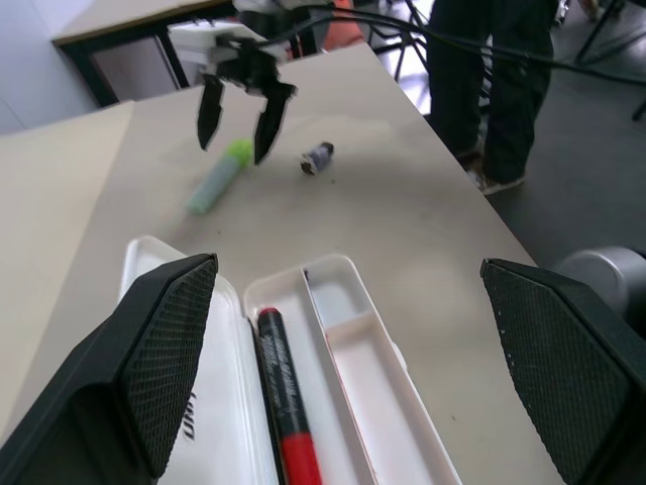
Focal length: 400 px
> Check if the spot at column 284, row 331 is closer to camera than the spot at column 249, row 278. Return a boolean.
true
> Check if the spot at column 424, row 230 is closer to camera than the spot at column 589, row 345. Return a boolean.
false
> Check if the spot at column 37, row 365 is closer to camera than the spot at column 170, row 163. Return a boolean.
true
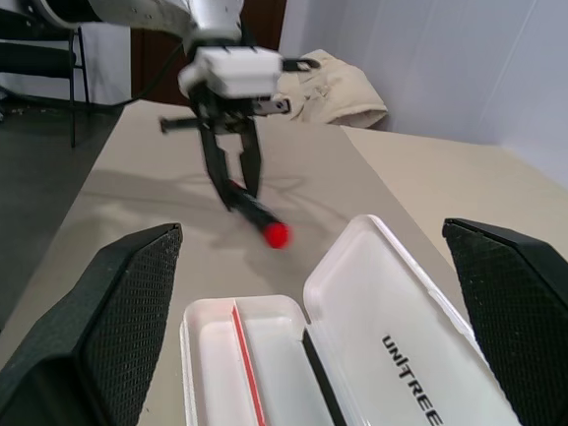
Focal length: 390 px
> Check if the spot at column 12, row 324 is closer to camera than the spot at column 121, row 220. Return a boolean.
true
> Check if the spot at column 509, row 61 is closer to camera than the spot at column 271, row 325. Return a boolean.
false
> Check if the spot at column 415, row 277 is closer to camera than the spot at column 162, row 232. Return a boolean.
false
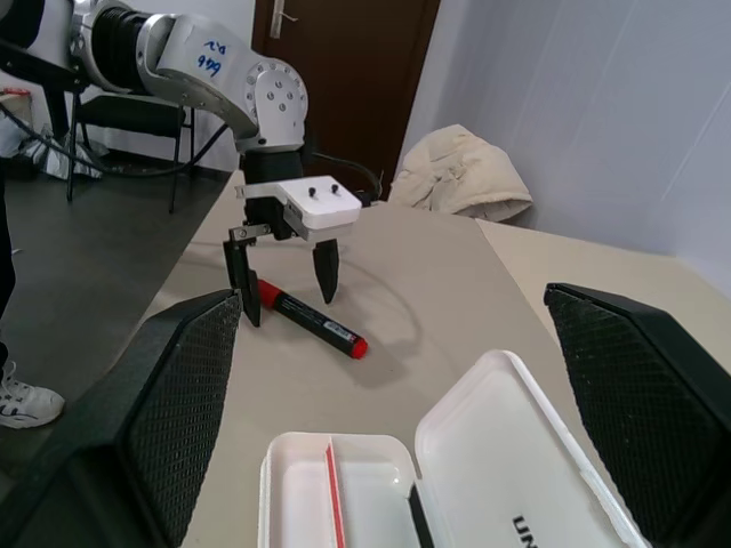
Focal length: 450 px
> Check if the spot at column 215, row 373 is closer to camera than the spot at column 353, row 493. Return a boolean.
true
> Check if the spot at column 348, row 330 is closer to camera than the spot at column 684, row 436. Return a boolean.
false
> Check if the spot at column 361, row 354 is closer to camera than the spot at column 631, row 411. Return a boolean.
false
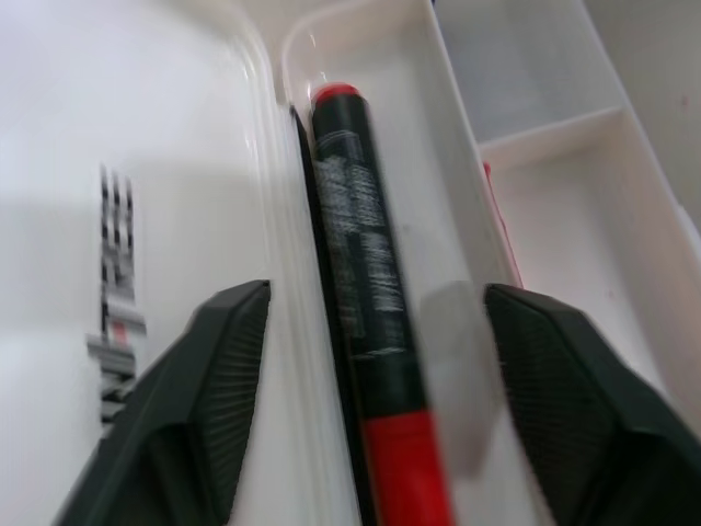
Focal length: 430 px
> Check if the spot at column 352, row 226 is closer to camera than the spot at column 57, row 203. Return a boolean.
false
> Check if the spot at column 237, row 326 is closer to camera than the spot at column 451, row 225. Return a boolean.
true
